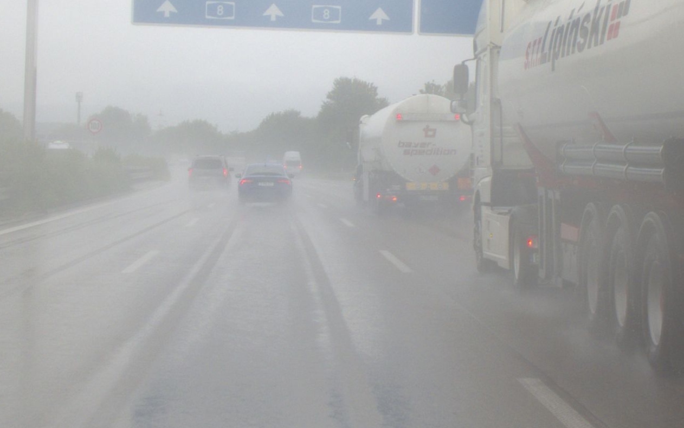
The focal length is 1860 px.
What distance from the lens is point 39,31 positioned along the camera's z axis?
6493 cm

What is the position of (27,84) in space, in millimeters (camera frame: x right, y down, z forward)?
(-11044, -4497, 65038)

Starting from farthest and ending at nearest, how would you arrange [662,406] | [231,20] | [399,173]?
[231,20], [399,173], [662,406]

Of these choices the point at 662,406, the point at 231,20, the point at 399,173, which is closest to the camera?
the point at 662,406

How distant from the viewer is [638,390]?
10.1 m

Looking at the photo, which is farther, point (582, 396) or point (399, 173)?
point (399, 173)

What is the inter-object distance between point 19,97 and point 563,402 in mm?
55229

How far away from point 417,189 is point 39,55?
2139 centimetres

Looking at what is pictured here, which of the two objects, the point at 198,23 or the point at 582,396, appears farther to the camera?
the point at 198,23

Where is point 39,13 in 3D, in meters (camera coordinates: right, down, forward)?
(-10.61, -6.99, 64.87)

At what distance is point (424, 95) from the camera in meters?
48.1

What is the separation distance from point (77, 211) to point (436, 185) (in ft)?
68.5

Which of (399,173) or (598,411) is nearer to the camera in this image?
(598,411)

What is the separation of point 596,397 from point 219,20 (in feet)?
184

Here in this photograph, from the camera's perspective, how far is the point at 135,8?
65243 mm

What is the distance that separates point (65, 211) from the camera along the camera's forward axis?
65.3 m

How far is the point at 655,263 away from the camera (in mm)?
10211

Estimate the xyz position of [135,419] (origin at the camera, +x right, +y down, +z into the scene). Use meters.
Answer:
(-7.29, 7.17, 65.55)

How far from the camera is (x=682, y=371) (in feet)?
32.9

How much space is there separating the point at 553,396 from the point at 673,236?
1.08 m

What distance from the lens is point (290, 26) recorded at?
65.7 meters

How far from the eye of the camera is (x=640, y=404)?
10.1m

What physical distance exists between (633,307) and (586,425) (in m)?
0.83
